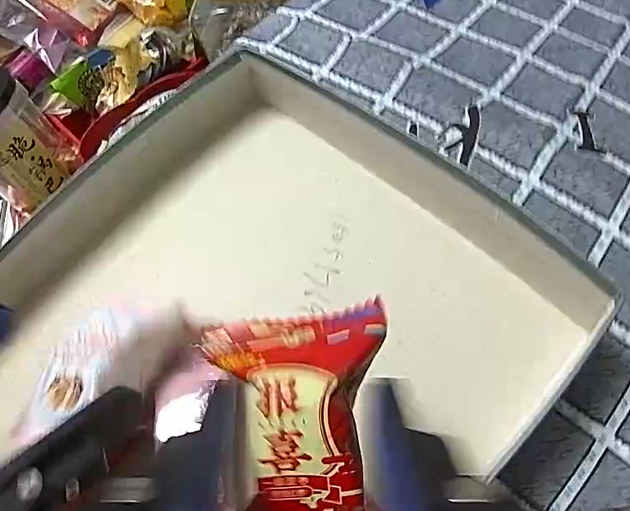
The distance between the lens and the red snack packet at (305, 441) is 10 cm.
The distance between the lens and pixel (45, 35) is 50 cm.
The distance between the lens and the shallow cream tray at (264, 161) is 24 cm.
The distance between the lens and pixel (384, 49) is 26 cm.
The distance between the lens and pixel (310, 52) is 27 cm.
